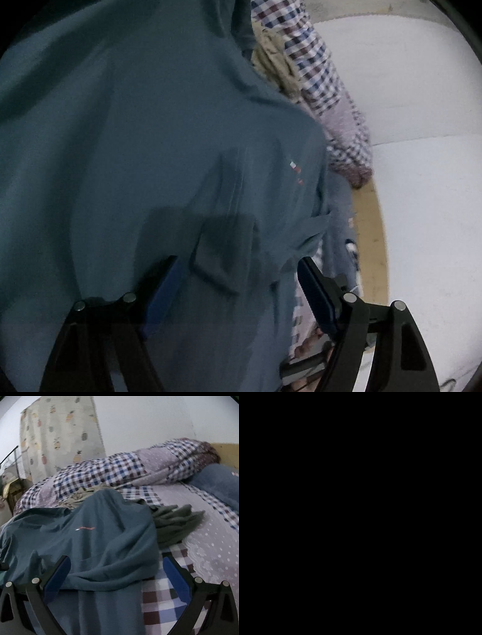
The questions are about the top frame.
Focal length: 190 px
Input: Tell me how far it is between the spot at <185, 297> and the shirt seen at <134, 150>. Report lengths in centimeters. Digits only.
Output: 11.2
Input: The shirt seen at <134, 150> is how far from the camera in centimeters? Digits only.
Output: 11.2
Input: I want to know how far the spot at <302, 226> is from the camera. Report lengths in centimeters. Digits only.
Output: 33.5
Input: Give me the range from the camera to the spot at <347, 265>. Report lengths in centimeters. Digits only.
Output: 69.2
